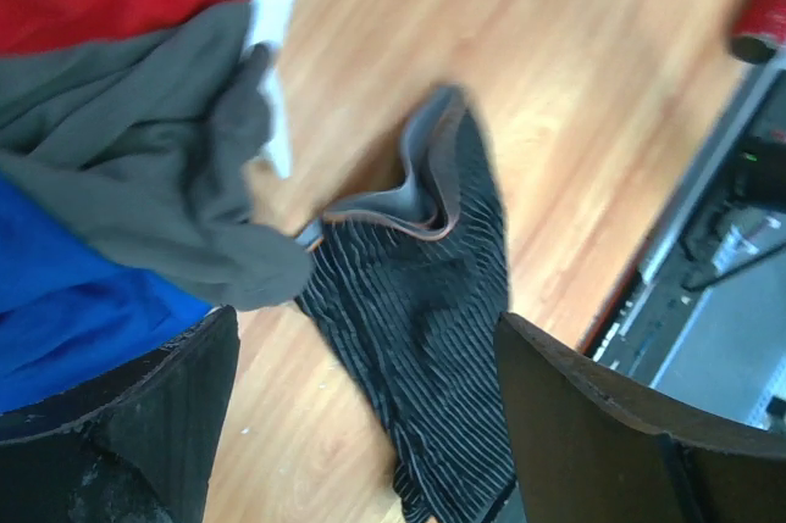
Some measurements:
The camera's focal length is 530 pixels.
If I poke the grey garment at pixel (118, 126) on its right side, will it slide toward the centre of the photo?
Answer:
no
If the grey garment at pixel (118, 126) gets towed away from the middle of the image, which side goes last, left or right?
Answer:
right
